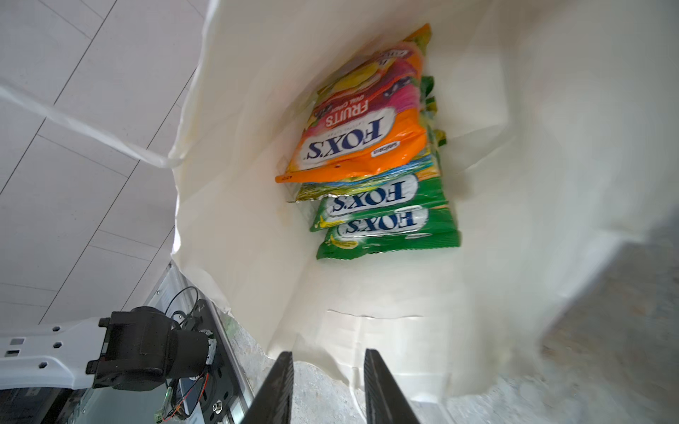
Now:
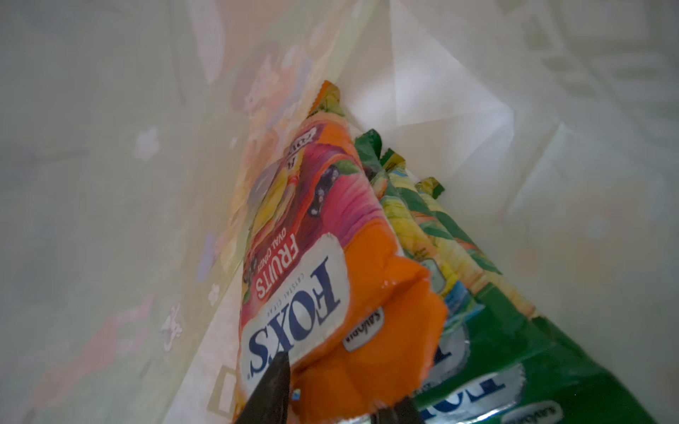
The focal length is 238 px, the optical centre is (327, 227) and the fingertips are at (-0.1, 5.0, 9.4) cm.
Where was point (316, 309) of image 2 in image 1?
[364, 138]
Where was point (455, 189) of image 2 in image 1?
[452, 145]
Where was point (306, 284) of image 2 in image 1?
[363, 126]
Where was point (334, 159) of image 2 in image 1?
[411, 74]
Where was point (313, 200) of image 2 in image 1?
[389, 88]
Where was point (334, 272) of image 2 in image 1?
[383, 124]
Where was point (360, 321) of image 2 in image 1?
[385, 145]
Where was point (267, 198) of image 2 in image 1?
[352, 75]
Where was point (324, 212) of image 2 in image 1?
[392, 96]
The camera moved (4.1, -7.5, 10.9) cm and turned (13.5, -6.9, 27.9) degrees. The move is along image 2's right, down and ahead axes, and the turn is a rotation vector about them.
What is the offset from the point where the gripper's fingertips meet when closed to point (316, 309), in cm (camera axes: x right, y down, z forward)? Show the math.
Same point in image 1: (364, 138)
Lens distortion: small, but non-square pixels can throw off triangulation
Depth by eye ≈ 9.1 cm
Right of the camera ≈ -0.4 cm
Down from the camera ≈ 2.9 cm
From the fingertips = (right, down, depth) - fingertips = (-0.4, 2.9, 9.1) - (-0.1, 5.0, 9.4) = (-0.3, -2.1, -0.3) cm
Between the fingers? no
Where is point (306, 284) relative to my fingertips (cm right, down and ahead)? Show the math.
Same point in image 1: (363, 126)
Lens distortion: small, but non-square pixels can throw off triangulation
Depth by eye ≈ 9.9 cm
Right of the camera ≈ -0.8 cm
Down from the camera ≈ 2.2 cm
From the fingertips = (right, down, depth) - fingertips = (-0.8, 2.2, 9.9) - (-0.1, 5.0, 9.4) = (-0.7, -2.8, 0.5) cm
Between the fingers? no
